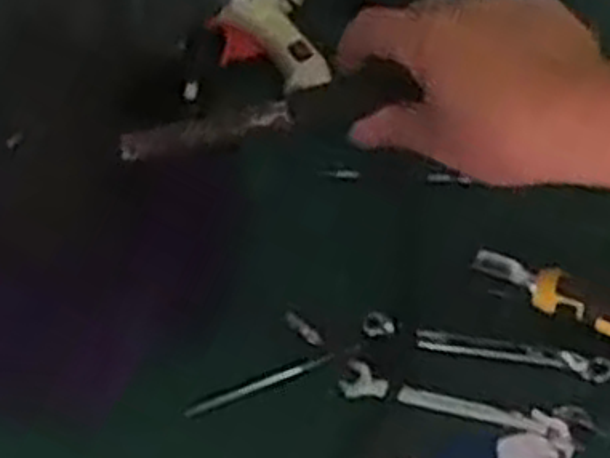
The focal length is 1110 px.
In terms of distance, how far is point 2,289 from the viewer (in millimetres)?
602

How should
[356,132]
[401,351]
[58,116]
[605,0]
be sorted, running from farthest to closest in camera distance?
[605,0] > [58,116] > [401,351] > [356,132]

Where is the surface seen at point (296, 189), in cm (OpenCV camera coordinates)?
(-0.4, -2.1, 60.5)

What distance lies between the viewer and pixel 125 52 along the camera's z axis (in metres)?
0.638

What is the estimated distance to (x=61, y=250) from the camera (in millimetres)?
606

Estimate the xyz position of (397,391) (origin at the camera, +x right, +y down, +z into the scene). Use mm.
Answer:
(45, 79, 543)

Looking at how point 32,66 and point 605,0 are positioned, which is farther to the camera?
point 605,0

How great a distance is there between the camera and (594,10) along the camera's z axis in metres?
0.839

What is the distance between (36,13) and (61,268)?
147 millimetres

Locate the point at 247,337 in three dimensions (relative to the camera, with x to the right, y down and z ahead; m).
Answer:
(-0.031, 0.058, 0.605)

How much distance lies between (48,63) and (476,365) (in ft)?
0.941

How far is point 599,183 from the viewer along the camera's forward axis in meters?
0.429

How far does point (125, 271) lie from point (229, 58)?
138mm

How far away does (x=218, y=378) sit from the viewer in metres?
0.605

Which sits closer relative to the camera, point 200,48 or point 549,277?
point 549,277

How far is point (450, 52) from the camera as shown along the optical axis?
1.465 ft

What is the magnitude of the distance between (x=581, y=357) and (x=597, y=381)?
14 mm

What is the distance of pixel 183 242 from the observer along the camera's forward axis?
61.0 cm

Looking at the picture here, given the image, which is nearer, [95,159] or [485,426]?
[485,426]

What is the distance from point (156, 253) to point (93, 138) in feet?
0.231

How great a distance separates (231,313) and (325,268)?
57 mm

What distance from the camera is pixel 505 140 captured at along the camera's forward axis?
1.441 feet

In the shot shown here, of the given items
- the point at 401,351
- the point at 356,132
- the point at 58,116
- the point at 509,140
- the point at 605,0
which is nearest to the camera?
the point at 509,140
